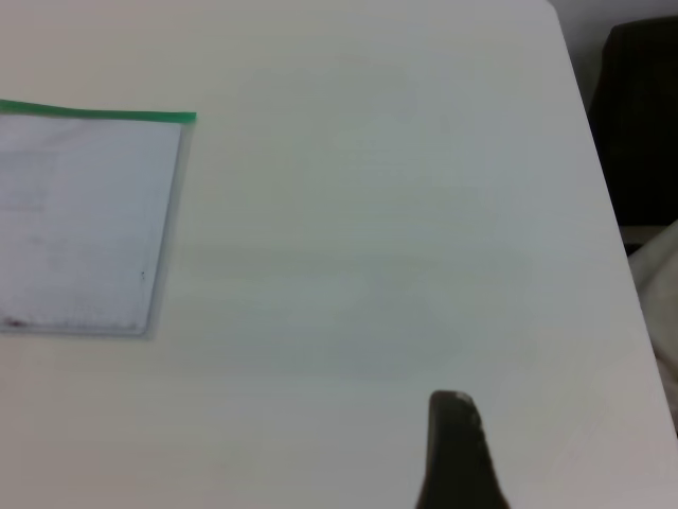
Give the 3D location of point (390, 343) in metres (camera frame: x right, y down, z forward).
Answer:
(0.045, 0.065, 0.506)

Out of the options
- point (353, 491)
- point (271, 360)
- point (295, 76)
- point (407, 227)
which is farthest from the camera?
point (295, 76)

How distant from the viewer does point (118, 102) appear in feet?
2.034

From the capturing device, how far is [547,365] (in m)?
0.504

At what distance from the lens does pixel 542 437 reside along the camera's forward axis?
1.556ft

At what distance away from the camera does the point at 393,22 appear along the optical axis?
702mm

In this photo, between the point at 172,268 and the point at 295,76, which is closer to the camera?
the point at 172,268

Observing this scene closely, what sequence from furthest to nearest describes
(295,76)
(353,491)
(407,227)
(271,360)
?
1. (295,76)
2. (407,227)
3. (271,360)
4. (353,491)

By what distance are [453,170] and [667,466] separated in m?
0.297

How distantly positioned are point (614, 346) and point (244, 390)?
29.3cm

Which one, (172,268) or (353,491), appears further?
(172,268)

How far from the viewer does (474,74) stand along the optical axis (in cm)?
66.8

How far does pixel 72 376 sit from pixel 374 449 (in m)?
0.227

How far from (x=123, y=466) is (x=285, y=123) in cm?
33.7

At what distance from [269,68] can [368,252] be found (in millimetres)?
236

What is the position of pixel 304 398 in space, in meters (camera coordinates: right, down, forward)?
(-0.021, 0.103, 0.479)

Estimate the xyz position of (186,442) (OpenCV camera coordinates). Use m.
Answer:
(-0.103, 0.129, 0.458)

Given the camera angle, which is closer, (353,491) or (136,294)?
(353,491)

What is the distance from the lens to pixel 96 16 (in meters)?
0.681

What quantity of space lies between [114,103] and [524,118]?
39.8cm

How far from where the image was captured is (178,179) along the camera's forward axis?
22.71 inches

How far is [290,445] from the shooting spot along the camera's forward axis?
0.461 m

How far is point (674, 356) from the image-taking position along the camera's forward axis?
24.94 inches
